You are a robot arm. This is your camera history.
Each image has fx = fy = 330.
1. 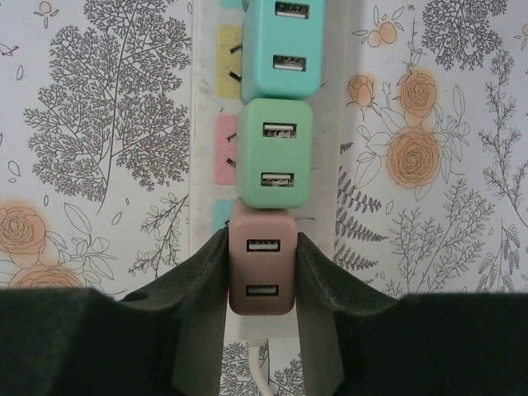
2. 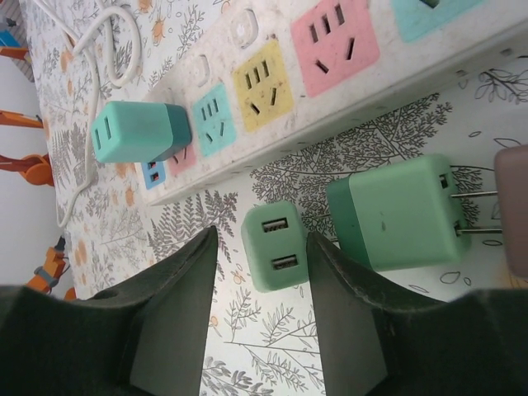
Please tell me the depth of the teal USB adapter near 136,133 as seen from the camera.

6.9 in

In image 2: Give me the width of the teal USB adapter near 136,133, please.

2.3 in

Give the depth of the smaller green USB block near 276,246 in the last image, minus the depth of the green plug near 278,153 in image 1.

1.4 in

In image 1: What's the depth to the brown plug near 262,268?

4.8 in

